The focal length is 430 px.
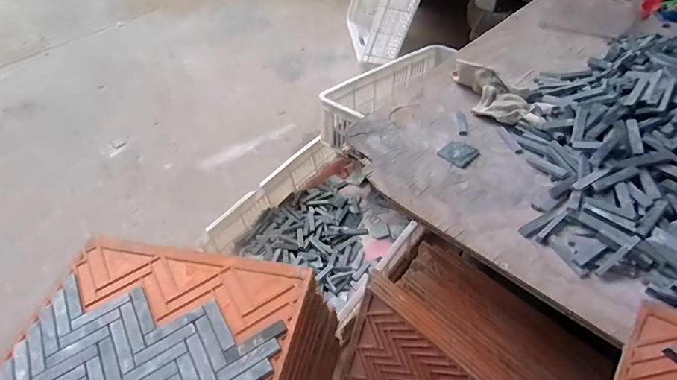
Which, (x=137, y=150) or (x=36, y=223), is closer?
(x=36, y=223)

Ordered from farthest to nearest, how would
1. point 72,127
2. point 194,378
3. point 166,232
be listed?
point 72,127 > point 166,232 > point 194,378

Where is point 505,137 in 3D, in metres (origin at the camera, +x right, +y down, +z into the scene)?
(0.272, -0.085, 0.697)

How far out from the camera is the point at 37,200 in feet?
4.653

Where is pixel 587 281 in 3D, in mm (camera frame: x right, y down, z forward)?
(302, 110, 519)

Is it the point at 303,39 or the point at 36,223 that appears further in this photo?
the point at 303,39

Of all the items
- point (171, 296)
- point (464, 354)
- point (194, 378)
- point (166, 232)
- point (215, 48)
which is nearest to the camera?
point (194, 378)

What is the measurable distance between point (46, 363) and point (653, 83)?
87.2cm

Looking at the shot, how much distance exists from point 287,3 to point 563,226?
191.1 cm

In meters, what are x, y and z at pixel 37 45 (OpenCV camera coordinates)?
(-1.472, -0.710, 2.099)

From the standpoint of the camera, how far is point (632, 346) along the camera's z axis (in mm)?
450

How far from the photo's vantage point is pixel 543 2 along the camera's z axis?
3.148 ft

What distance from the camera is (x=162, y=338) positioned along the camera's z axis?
447mm

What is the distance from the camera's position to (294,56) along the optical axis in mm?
1829

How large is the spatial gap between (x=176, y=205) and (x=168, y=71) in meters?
0.770

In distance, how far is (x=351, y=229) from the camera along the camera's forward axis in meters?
1.165

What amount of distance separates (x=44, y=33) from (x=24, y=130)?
2.741 feet

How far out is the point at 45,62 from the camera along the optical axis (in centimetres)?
196.9

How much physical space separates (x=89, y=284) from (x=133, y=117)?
1325 mm

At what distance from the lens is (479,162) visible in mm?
662

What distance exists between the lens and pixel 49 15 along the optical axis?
2331mm

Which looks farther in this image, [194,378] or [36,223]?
[36,223]

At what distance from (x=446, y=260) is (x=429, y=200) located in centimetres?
17.2
